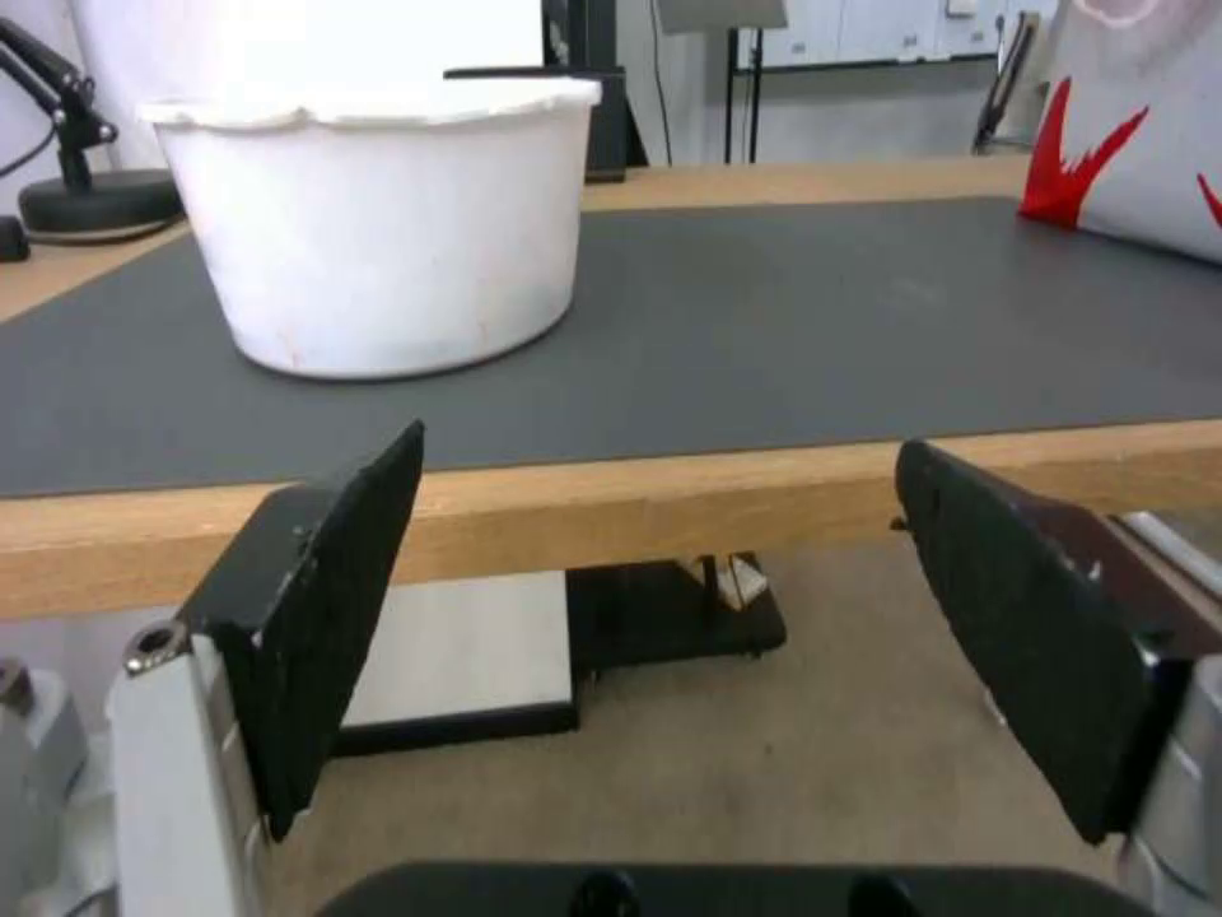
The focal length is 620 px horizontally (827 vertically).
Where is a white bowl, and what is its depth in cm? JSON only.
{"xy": [383, 237], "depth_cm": 26.6}
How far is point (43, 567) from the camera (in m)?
0.221
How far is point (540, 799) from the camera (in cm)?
111.2
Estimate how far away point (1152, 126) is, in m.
0.425
